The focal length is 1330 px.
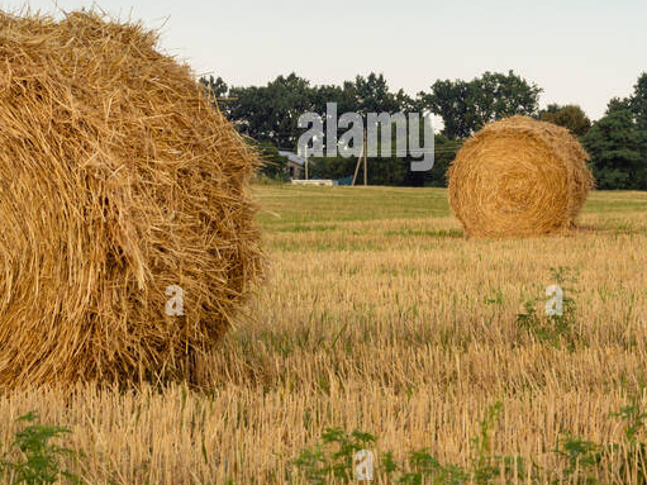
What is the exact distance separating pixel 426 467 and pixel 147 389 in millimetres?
2897

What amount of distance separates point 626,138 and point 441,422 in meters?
69.0

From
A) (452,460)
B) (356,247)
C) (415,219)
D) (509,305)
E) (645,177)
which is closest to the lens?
(452,460)

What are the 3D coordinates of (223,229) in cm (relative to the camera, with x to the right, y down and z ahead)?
(-68, -9, 912)

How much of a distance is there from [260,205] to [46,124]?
1763mm

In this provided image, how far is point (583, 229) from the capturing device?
2654 centimetres

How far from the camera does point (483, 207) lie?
83.8 feet

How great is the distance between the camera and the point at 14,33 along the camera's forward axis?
880 centimetres

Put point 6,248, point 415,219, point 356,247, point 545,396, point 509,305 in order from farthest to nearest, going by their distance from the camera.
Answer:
point 415,219, point 356,247, point 509,305, point 6,248, point 545,396

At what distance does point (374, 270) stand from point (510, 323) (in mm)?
5920

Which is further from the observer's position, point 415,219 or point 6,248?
point 415,219

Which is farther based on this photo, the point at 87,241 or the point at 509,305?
the point at 509,305

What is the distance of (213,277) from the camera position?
903 cm

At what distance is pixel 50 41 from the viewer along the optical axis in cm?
874

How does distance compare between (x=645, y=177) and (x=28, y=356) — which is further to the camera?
(x=645, y=177)

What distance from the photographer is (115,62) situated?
8.73m

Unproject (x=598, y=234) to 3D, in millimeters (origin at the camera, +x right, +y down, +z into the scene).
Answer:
(5155, -143, 24858)

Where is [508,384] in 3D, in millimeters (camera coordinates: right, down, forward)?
(1165, 892, 8394)

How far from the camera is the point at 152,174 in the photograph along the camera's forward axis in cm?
860

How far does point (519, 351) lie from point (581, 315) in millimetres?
2182

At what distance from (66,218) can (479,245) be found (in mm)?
14653

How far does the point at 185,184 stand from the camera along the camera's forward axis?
877 centimetres

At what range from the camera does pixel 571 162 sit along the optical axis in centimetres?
2543
